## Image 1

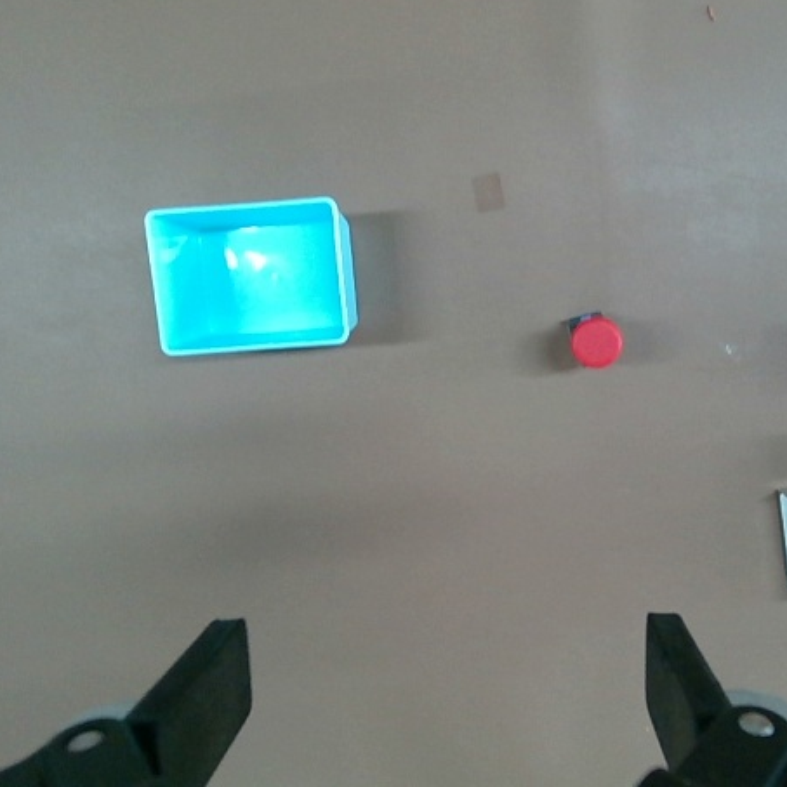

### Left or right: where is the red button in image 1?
right

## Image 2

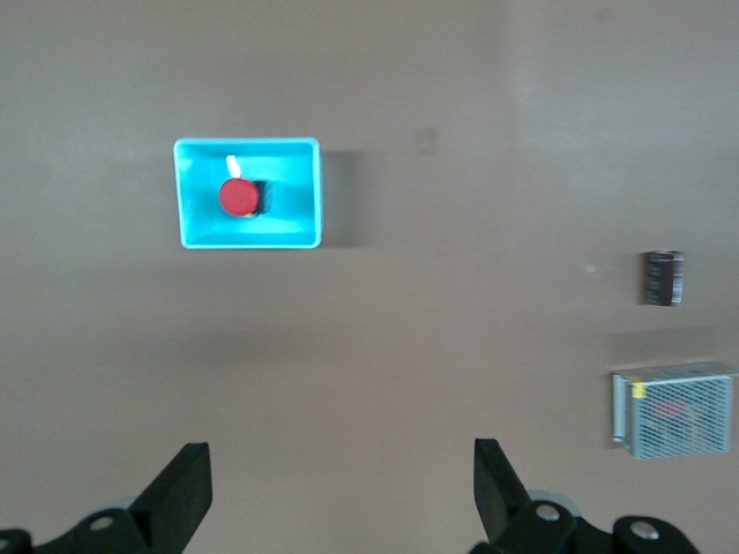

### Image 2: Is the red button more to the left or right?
left

